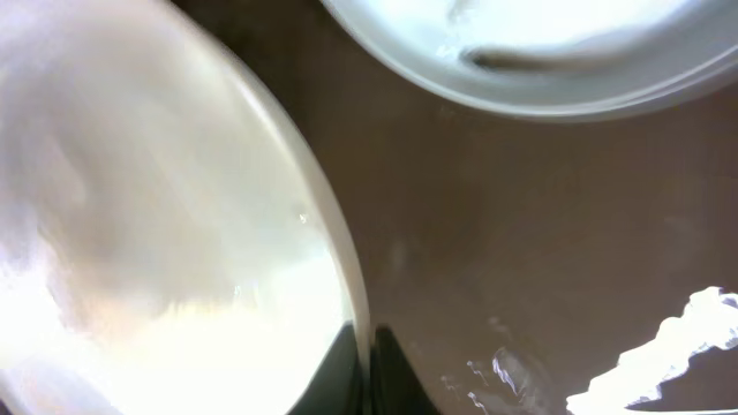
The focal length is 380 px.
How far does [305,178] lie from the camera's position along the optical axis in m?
0.161

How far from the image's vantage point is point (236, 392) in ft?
0.408

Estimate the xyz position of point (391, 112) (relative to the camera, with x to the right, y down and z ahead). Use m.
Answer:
(0.011, -0.038, 0.154)

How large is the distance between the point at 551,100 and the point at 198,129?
0.125 m

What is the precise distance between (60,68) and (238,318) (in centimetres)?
9.4

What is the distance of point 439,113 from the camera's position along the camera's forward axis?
151 millimetres

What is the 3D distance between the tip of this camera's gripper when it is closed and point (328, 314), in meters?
0.020

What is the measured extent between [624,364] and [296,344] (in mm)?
140

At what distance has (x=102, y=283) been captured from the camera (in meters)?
0.127

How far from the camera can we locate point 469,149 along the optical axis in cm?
15.3

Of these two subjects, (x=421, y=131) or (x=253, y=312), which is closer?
(x=253, y=312)

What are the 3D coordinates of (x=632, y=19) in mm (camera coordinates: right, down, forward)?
(95, -66, 131)

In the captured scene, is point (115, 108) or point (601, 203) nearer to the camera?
point (115, 108)

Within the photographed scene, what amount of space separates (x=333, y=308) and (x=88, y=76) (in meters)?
0.102

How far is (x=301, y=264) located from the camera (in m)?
0.112

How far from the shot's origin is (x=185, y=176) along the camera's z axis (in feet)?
0.379

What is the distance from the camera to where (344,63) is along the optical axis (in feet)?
0.501

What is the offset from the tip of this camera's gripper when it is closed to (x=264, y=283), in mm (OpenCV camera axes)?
(-31, -11, 21)

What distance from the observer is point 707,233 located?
0.144 metres

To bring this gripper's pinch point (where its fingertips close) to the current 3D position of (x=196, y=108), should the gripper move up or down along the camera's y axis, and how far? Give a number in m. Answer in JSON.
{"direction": "up", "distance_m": 0.064}

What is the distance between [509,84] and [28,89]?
16.2cm

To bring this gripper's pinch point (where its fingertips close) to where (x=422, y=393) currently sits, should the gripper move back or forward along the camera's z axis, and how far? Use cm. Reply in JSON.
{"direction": "back", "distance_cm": 3.3}

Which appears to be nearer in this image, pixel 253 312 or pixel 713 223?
pixel 253 312

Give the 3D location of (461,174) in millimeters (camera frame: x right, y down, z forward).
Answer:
(40, -13, 155)

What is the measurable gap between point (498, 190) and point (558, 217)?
2.7cm
